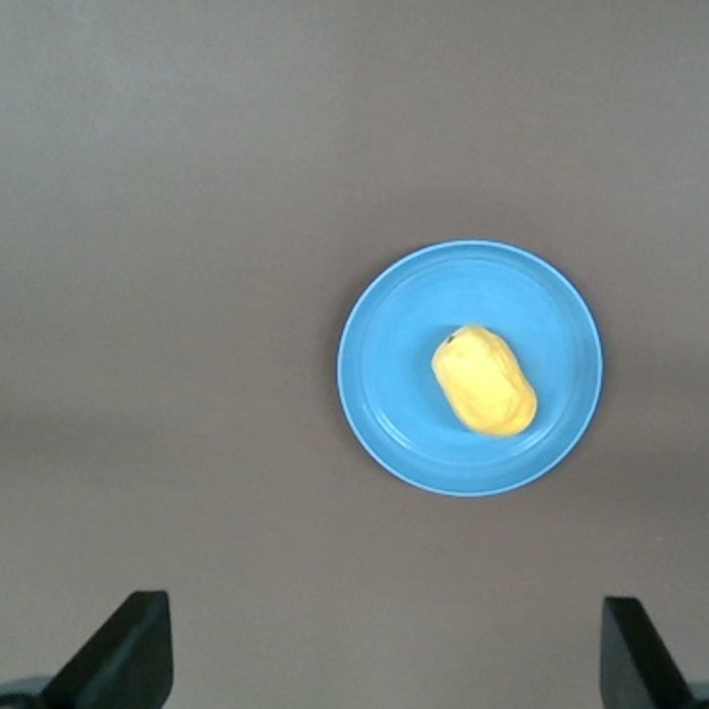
Measured sideways from the fingers, the position of the potato is 45 mm to the right.
Distance from the fingertips to the plate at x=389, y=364: 404 mm.
Projected onto the approach axis, the distance from the fingertips to the potato comes to 357 mm.
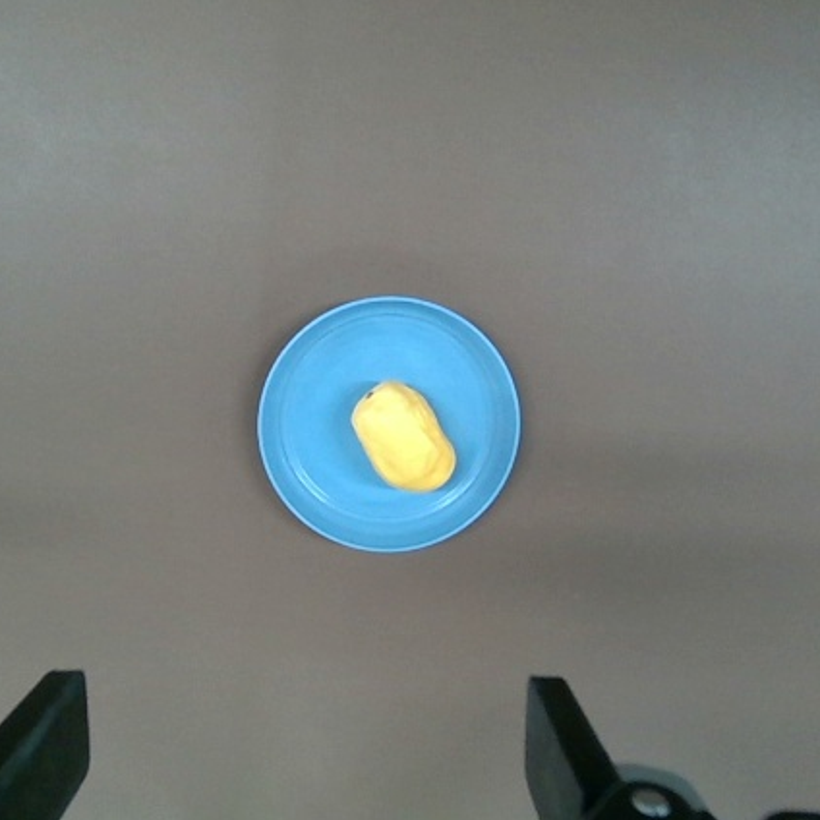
Distance from the fingertips to the plate at x=322, y=436: 424 mm.
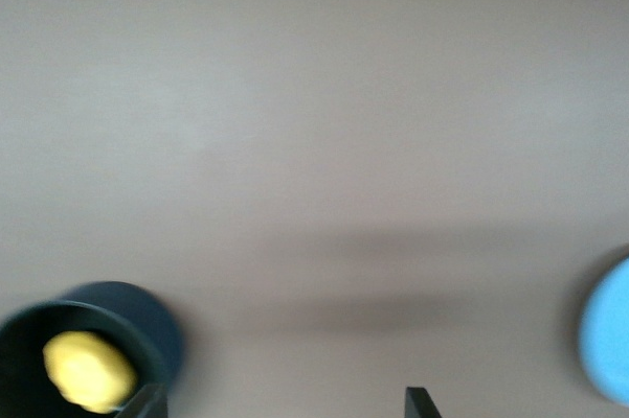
Distance from the fingertips to the pot at x=157, y=322: 275 mm.
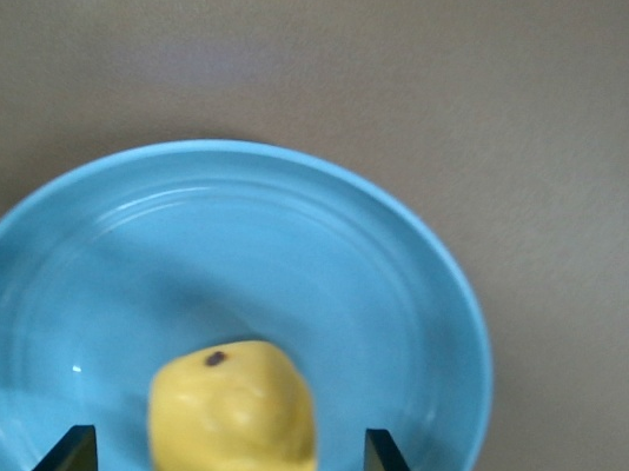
Distance from the fingertips to the yellow potato: 23 mm.
